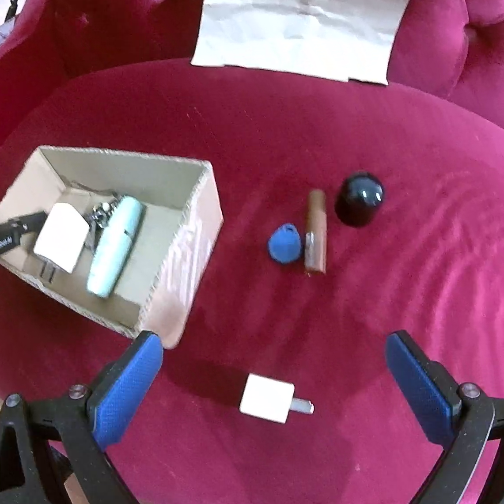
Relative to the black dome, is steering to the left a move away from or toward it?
Away from
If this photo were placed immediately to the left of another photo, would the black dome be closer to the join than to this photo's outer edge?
Yes
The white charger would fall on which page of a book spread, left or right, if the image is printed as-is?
Left
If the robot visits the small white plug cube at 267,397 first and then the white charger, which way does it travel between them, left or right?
Left
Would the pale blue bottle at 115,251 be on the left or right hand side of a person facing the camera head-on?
Right
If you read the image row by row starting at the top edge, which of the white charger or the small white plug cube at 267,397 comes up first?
The white charger
